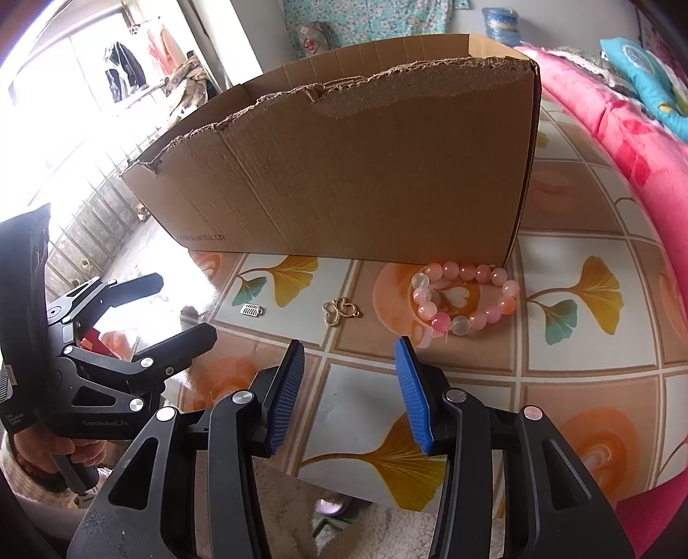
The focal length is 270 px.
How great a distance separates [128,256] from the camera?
1.462 metres

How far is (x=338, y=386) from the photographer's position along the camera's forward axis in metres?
0.123

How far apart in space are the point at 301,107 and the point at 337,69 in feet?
0.753

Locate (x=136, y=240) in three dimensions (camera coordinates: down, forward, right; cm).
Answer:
(-32.9, 157.2, -170.7)

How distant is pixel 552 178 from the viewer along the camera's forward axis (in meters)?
0.159

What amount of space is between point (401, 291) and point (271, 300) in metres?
0.084

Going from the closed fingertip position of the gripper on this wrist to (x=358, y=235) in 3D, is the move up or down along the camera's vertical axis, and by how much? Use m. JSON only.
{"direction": "up", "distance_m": 0.062}

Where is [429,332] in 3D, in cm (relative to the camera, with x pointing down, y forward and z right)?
(2.5, 12.7, 4.0)

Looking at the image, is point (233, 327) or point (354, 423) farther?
point (233, 327)

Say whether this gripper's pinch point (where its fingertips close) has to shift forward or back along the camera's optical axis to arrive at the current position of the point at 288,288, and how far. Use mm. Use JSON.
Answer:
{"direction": "forward", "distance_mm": 41}

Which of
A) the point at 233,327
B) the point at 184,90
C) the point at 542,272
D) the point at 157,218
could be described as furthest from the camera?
the point at 184,90

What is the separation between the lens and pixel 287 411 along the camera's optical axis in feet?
0.282

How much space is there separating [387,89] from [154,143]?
0.251m

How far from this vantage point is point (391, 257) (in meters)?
0.154

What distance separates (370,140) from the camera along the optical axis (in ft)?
0.301

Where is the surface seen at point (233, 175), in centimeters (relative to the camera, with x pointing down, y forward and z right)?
(-5.9, 12.8, -6.5)

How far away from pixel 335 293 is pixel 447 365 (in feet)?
0.253

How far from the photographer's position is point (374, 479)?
0.092 meters

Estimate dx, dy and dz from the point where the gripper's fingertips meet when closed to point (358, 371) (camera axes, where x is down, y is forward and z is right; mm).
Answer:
(8, -4, 3)

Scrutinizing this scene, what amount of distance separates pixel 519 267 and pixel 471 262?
3.2 cm

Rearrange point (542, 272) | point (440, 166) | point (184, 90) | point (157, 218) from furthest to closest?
point (184, 90) → point (157, 218) → point (542, 272) → point (440, 166)

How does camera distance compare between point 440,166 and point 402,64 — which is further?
point 402,64

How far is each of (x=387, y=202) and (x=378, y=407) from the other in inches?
3.74

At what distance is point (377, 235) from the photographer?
14.1 cm

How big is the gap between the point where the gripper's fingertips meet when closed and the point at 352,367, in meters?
0.006

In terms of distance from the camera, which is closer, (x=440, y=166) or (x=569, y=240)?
(x=440, y=166)

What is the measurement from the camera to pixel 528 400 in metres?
0.091
